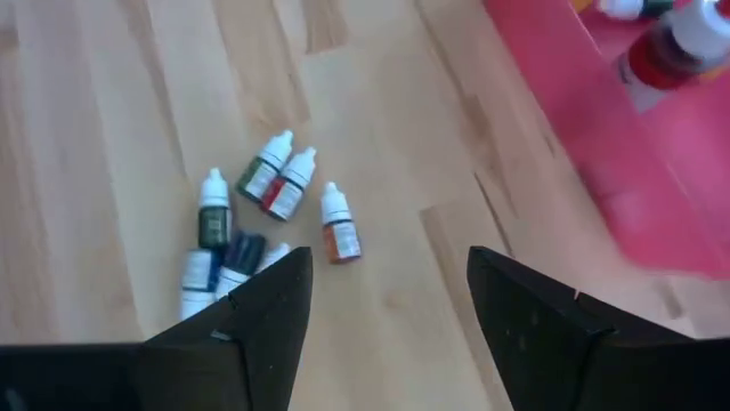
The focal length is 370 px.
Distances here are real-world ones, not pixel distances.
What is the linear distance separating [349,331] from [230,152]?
13.4 centimetres

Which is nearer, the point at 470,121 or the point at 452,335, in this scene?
the point at 452,335

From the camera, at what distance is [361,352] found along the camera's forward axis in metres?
0.212

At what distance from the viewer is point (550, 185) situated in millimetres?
238

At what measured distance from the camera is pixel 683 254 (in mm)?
184

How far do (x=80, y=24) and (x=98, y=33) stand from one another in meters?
0.016

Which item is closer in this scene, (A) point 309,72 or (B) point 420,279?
(B) point 420,279

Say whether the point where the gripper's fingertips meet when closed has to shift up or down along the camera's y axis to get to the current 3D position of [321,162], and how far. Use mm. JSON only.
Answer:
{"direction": "up", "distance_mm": 45}

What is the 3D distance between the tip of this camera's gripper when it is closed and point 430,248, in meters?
0.122

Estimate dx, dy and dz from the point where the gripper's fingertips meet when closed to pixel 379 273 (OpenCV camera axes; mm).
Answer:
(-1, 23, 113)

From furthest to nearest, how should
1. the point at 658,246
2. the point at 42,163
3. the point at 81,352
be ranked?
the point at 42,163 → the point at 658,246 → the point at 81,352

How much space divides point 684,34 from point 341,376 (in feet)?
0.773

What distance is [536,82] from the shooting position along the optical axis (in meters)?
0.245

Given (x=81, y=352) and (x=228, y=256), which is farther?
(x=228, y=256)

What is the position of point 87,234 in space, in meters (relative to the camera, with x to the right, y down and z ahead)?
(-0.168, 0.018, 0.224)

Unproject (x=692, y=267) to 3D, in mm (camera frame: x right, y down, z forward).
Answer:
(163, 31, 182)

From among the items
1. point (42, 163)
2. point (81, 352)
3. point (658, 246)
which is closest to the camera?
point (81, 352)

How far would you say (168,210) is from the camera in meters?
0.229

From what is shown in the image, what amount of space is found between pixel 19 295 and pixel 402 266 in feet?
0.735

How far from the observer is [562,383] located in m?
0.066

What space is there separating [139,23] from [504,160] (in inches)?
10.64

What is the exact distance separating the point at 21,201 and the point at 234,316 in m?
0.251

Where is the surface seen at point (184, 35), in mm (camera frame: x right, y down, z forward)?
(-126, -118, 259)

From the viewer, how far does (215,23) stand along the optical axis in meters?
0.262

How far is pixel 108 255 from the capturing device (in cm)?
22.1

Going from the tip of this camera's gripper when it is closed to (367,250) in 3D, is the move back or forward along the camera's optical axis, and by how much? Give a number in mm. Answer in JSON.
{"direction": "forward", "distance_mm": 117}

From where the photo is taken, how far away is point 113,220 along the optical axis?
0.227m
